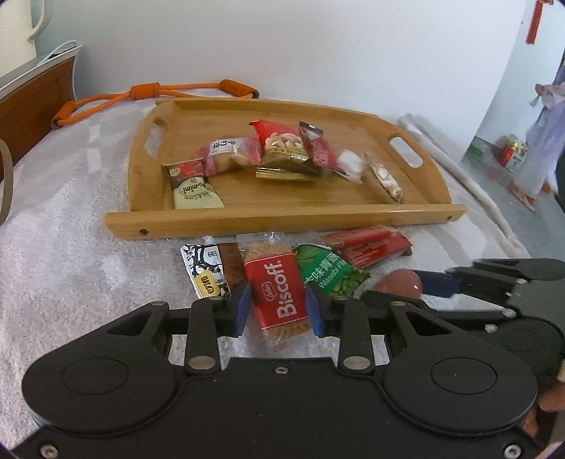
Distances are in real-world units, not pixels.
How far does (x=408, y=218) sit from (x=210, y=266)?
0.198 m

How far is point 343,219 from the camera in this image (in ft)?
0.738

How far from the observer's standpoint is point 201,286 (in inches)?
6.68

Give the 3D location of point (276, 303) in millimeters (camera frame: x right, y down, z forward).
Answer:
(-3, 46, 147)

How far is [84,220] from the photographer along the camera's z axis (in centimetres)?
19.8

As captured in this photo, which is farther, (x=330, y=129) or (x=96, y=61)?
(x=96, y=61)

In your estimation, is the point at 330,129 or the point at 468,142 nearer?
the point at 330,129

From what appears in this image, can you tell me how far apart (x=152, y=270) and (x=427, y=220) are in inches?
10.90

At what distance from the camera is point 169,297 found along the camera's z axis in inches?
6.75

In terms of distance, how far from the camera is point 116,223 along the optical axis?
17.0cm

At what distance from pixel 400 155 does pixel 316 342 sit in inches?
11.81

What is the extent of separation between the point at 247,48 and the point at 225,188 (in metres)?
0.392

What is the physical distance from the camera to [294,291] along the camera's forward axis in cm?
15.2

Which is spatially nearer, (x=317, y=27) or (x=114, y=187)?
(x=114, y=187)

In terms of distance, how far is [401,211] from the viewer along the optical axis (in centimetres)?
23.9

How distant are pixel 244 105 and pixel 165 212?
25.6 cm

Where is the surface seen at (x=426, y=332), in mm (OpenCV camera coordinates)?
(51, 38, 77)

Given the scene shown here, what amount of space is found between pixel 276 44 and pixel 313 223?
43.3 cm

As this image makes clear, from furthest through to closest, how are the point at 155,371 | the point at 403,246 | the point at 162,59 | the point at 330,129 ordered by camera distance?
the point at 162,59 → the point at 330,129 → the point at 403,246 → the point at 155,371

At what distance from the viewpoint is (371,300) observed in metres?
0.169

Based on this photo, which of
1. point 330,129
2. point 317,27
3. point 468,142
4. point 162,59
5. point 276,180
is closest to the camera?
point 276,180

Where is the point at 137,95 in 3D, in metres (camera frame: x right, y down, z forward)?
(-0.274, -0.244, 0.404)

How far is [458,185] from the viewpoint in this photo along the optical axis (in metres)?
0.382
